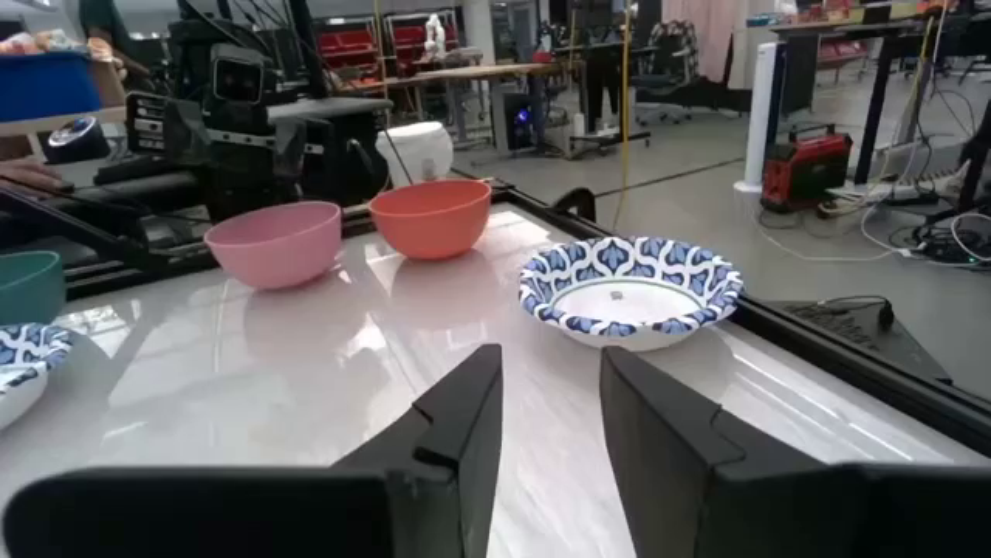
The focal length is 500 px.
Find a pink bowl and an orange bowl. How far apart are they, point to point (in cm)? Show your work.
Pink bowl: at (273, 245), depth ~ 53.1 cm
Orange bowl: at (428, 216), depth ~ 56.3 cm
Offset in the image plane ~ 16.5 cm
Depth offset = 56.3 - 53.1 = 3.2 cm
Distance = sqrt(offset in the image plane**2 + depth offset**2) = sqrt(16.5**2 + 3.2**2) = 16.8 cm
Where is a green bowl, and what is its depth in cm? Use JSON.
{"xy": [33, 279], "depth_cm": 51.4}
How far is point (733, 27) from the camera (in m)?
4.17
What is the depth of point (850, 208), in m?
2.50
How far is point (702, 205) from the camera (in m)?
2.80
